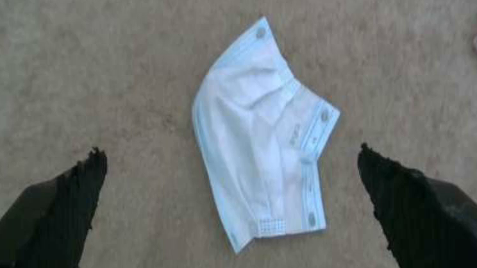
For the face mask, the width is 4.3 inches.
